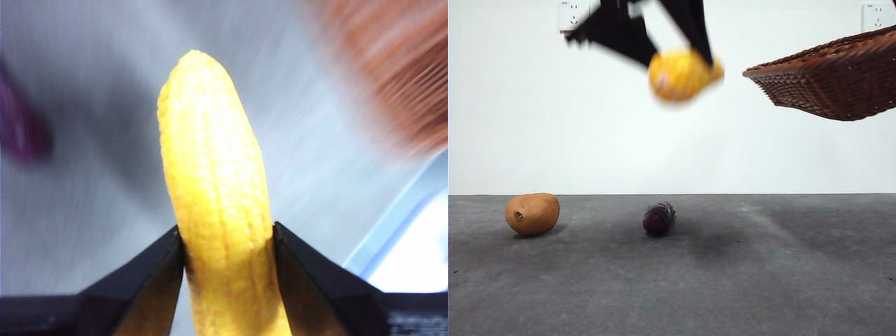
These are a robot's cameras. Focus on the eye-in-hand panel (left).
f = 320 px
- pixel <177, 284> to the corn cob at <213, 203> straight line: 30 mm
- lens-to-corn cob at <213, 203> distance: 104 mm
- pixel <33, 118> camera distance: 273 mm
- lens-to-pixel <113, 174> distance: 285 mm
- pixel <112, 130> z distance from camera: 291 mm
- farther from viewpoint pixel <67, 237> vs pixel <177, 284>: pixel <67, 237>
